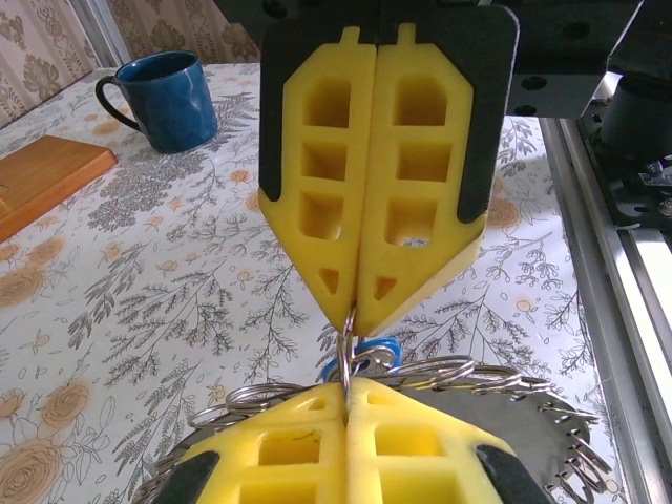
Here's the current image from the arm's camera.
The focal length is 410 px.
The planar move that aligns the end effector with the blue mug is 0.18 m to the left and 0.05 m up.
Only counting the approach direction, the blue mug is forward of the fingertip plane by 0.37 m.
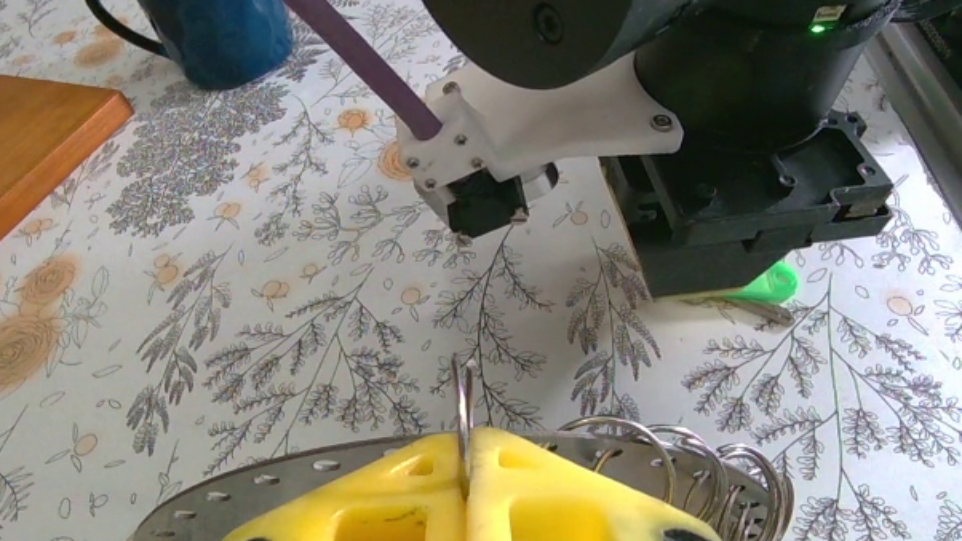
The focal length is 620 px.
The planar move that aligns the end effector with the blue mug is 0.15 m to the left and 0.02 m up.
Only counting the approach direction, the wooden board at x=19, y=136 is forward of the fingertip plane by 0.31 m.
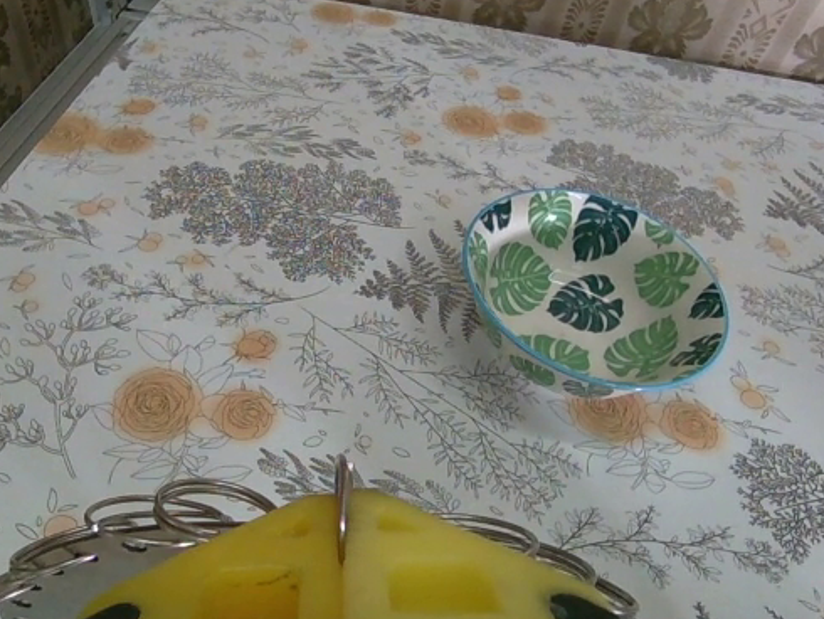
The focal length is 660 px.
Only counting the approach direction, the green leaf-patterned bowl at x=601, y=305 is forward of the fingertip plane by 0.24 m.
